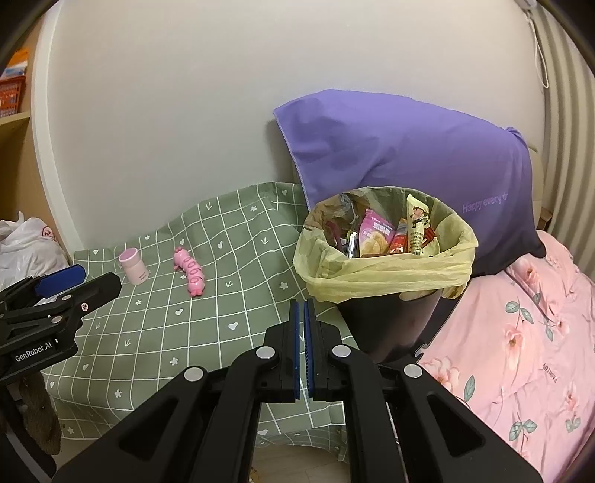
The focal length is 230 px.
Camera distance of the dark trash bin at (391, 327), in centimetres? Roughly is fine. 30 centimetres
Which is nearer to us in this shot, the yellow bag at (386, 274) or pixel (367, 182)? the yellow bag at (386, 274)
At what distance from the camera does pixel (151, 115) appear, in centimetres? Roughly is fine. 35 centimetres
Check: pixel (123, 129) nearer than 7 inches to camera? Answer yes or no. no
